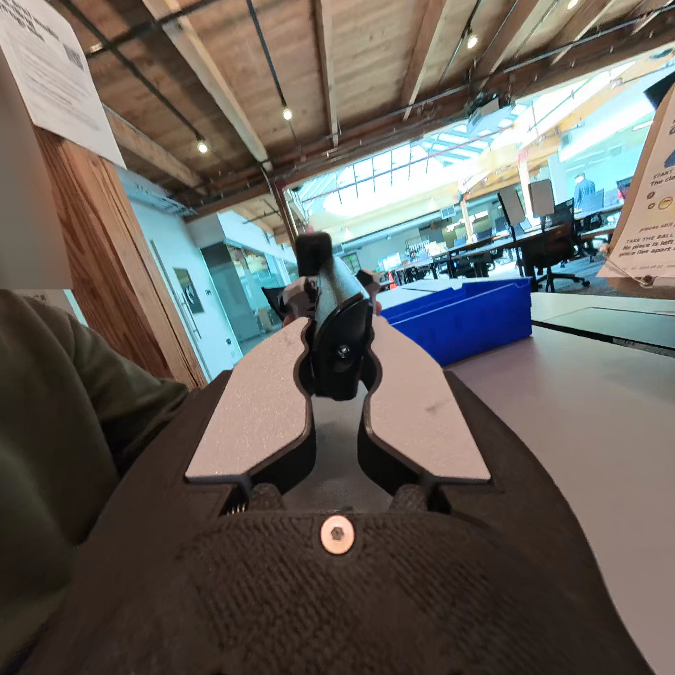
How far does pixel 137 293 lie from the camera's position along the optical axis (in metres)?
0.819

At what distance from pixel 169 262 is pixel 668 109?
5159mm

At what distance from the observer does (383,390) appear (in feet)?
0.281

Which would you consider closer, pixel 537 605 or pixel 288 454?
pixel 537 605

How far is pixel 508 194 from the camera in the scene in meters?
2.562

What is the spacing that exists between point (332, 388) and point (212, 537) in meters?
0.077

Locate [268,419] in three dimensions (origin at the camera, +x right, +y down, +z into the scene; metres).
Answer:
(-0.019, 0.022, 0.076)

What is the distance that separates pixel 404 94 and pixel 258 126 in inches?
90.80

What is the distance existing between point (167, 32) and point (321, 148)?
9.818ft

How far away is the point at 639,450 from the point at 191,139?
5209 millimetres

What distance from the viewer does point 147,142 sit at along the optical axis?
142.85 inches

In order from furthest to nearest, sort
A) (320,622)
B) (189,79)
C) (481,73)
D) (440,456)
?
(481,73) > (189,79) > (440,456) > (320,622)

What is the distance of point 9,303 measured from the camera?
13.17 inches

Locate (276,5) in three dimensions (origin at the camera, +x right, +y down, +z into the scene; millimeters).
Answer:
(-552, -3021, 2577)

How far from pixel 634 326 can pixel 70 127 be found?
4.365 ft

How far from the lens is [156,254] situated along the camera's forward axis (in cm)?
415.6

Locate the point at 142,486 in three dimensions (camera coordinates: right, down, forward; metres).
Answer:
(-0.042, 0.032, 0.061)

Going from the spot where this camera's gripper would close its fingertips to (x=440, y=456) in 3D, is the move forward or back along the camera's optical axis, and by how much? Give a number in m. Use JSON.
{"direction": "back", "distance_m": 0.077}

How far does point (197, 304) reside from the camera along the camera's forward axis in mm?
4820

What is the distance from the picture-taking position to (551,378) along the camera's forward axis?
13.97 inches

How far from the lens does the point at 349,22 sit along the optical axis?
9.780ft

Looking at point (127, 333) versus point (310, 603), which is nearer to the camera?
point (310, 603)

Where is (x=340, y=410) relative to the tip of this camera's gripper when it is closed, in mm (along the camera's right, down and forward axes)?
(5, 125, 311)

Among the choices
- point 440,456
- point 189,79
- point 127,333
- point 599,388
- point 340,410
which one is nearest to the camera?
point 440,456

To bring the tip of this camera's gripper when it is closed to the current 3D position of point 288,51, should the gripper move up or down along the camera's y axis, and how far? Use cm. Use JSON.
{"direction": "up", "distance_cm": 309.9}

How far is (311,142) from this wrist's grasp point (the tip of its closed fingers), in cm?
583.8
